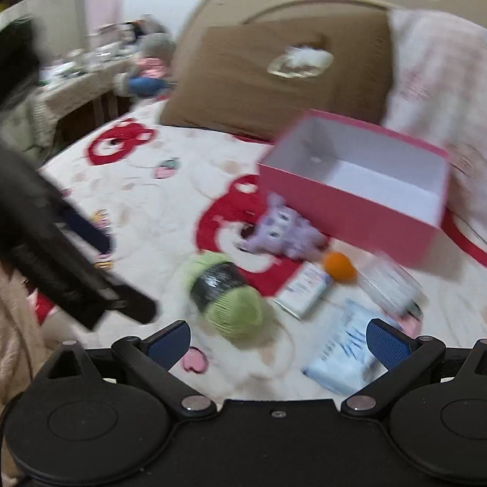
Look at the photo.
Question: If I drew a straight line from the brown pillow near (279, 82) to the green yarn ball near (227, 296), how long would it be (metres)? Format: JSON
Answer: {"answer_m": 0.502}

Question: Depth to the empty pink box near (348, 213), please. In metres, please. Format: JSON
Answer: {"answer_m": 0.392}

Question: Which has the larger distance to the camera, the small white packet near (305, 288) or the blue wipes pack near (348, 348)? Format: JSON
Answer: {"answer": "small white packet"}

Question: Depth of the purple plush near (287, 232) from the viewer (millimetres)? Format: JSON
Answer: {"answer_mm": 425}

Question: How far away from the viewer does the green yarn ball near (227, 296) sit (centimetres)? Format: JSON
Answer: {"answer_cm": 32.6}

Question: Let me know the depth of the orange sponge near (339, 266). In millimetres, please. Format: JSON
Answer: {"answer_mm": 395}

